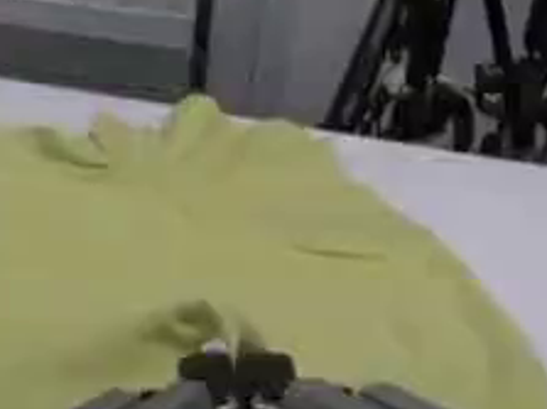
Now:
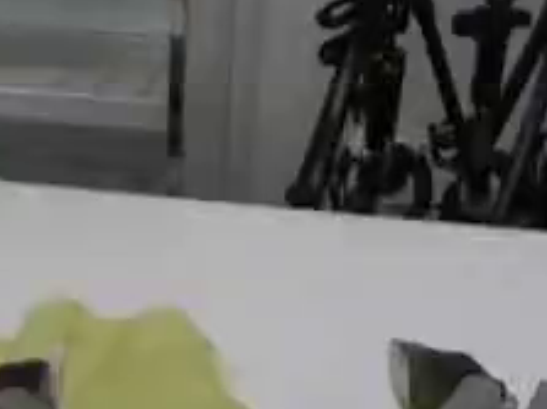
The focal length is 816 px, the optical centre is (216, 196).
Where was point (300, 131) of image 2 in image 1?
[333, 66]
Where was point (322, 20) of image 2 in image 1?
out of view
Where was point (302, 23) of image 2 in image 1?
out of view
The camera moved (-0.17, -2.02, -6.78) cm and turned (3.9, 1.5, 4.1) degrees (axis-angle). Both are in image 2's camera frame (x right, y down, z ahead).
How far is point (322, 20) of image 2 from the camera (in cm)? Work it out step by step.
In image 1: out of view, so can't triangulate
Depth ≈ 123.3 cm
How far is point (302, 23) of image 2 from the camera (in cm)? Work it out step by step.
In image 1: out of view, so can't triangulate
Depth ≈ 146.8 cm
